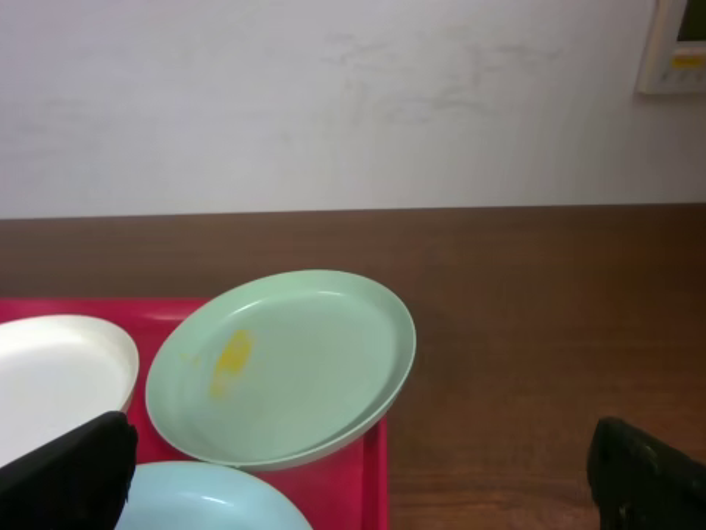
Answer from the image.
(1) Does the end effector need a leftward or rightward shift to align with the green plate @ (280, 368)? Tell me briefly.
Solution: Left, no doubt.
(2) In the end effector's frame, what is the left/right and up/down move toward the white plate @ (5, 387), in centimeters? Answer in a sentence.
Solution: Move the gripper 26.0 cm left and 15.5 cm down.
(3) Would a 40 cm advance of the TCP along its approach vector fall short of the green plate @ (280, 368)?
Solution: no
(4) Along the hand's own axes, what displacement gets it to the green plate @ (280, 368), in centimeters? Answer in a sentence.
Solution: The fingertips will meet the green plate @ (280, 368) after a gripper-frame move of 5.9 cm left, 14.3 cm down and 21.3 cm forward.
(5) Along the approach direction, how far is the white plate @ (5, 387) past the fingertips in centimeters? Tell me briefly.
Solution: Approximately 20.3 cm.
